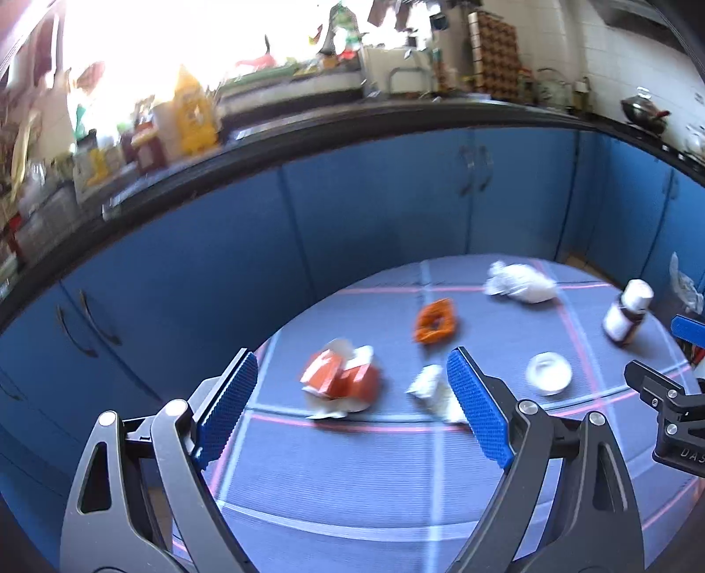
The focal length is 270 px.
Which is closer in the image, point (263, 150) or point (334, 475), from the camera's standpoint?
point (334, 475)

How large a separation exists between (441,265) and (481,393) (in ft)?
0.879

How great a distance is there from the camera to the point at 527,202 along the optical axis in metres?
0.648

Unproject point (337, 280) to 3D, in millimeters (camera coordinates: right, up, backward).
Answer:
(-24, 4, -463)

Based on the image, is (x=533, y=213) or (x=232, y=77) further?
(x=533, y=213)

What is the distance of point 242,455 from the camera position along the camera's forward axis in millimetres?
180

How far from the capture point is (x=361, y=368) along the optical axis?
21.3cm

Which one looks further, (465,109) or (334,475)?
(465,109)

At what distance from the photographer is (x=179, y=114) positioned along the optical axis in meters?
0.451

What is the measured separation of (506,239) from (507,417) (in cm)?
75.2

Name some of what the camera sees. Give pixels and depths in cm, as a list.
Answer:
- table [353, 507]: 14.3 cm
- torn orange carton [341, 381]: 20.4 cm

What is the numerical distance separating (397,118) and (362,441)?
1.375 ft

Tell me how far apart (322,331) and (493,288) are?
7.61 inches

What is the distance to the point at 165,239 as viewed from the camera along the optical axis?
0.948 ft

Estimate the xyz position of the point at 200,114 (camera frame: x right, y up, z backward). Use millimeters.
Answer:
(-353, 395, -473)

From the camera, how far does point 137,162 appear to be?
0.470 m

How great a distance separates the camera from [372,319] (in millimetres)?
281

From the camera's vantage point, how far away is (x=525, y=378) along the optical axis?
0.196 metres
